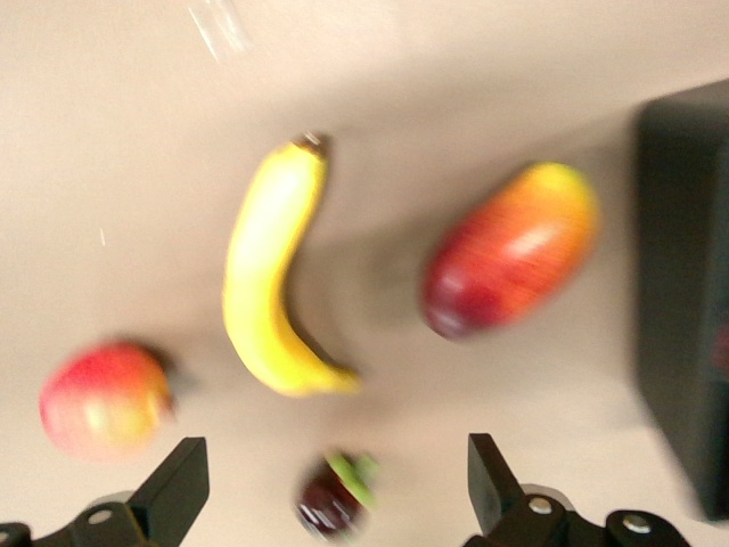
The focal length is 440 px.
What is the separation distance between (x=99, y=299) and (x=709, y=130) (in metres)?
0.380

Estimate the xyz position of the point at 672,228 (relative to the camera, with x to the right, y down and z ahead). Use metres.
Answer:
(0.154, -0.025, 0.221)

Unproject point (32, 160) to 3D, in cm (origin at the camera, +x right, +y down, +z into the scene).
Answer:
(-21.5, -7.6, 28.0)

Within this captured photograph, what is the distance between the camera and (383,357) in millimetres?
340

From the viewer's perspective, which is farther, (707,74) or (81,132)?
(81,132)

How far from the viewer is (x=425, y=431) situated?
1.225ft

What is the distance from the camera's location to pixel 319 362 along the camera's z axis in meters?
0.332

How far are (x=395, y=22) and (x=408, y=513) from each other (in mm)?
413

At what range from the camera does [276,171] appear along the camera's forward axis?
246 millimetres

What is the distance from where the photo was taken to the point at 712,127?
0.179 metres

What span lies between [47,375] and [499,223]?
1.246 feet

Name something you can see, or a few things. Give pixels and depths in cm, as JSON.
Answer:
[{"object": "pinkish-red round fruit", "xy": [106, 399], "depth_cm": 29.8}, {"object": "mangosteen", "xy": [337, 497], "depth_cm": 35.7}, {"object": "banana", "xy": [271, 279], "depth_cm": 27.7}]

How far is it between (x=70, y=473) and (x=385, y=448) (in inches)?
12.24

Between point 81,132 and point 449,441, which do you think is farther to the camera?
point 449,441

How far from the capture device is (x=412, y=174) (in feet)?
0.894

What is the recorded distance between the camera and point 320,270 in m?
0.308

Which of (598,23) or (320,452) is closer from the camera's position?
(598,23)

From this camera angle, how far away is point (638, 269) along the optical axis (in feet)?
0.930
